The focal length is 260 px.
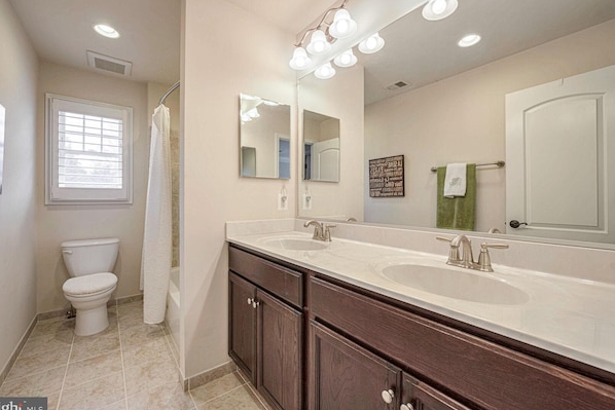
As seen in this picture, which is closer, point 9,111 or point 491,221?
point 491,221

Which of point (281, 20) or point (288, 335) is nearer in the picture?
point (288, 335)

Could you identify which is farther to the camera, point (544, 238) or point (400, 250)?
point (400, 250)

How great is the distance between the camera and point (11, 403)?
1.38 meters

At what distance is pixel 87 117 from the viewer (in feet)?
8.23

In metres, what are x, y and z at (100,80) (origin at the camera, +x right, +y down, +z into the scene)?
(-2.07, -1.25, 2.57)

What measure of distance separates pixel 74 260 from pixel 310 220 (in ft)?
7.13

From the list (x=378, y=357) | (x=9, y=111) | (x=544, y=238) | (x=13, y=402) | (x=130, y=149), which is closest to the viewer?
(x=378, y=357)

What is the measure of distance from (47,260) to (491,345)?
331 centimetres

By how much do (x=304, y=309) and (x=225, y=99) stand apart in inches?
53.3

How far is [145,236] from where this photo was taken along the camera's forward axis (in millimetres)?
1990

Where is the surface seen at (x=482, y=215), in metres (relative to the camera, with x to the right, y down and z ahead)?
(0.74, 0.04, 1.11)

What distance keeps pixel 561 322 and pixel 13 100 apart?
9.60ft

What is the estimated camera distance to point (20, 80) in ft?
5.97

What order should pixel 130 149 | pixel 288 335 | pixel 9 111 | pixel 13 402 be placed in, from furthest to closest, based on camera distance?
pixel 130 149, pixel 9 111, pixel 13 402, pixel 288 335

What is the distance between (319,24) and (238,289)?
1.84 m

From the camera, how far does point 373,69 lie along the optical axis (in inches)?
59.8

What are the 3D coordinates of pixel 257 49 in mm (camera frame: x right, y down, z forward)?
(-349, -1088, 1803)

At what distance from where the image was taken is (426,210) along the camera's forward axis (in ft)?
4.23

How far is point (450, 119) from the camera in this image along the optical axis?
119cm

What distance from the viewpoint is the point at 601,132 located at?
85 cm

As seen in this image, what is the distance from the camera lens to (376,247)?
1.41 m

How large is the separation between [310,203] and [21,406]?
193 centimetres
